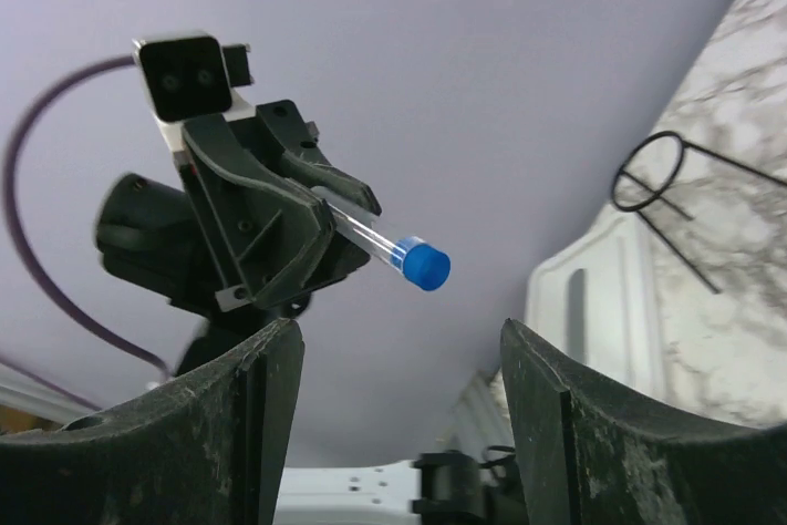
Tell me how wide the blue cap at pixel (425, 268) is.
Around 0.014 meters across.
